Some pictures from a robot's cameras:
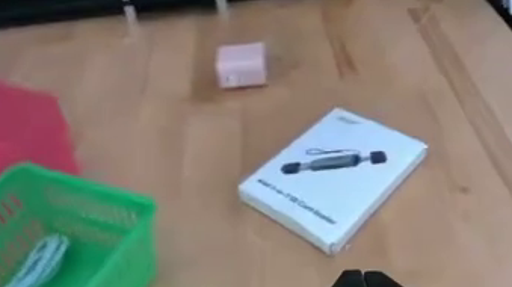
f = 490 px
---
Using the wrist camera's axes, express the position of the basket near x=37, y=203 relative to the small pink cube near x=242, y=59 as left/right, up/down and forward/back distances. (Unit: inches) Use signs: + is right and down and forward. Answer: (-4.7, +5.2, -4.8)
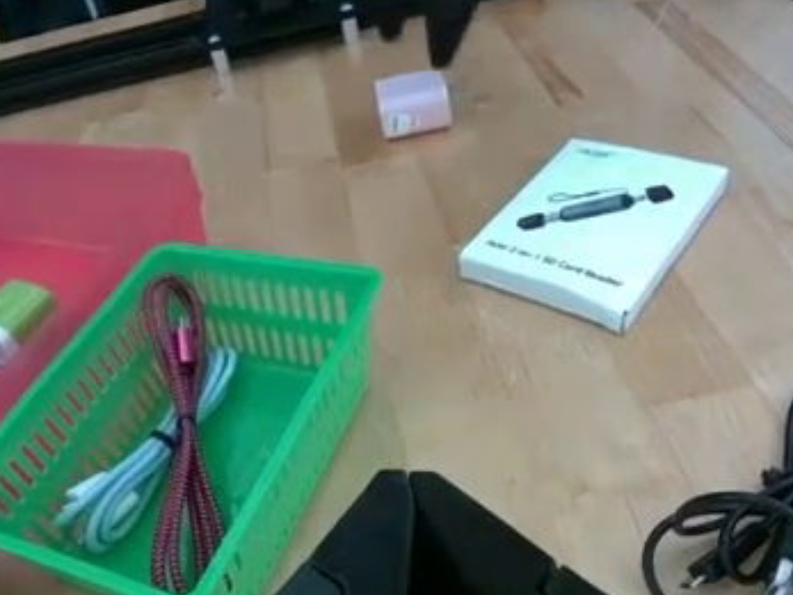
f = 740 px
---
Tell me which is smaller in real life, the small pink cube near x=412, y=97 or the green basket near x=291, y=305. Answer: small pink cube
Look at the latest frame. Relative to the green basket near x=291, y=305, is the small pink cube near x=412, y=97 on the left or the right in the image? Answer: right
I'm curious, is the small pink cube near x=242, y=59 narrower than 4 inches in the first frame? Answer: Yep.
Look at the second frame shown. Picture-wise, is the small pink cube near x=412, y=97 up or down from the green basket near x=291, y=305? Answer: up
